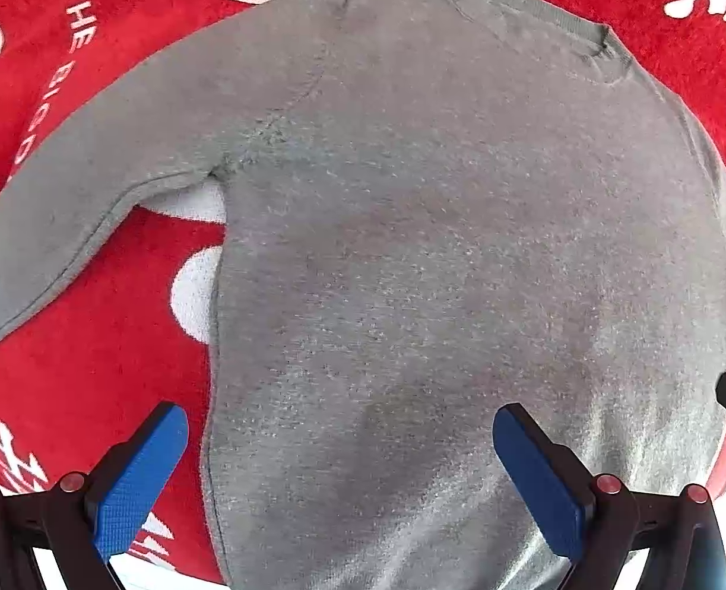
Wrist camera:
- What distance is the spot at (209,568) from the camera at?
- About 16.0 centimetres
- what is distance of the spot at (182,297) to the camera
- About 16.6 centimetres
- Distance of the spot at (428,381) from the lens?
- About 16.3 centimetres
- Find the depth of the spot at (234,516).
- About 15.1 centimetres
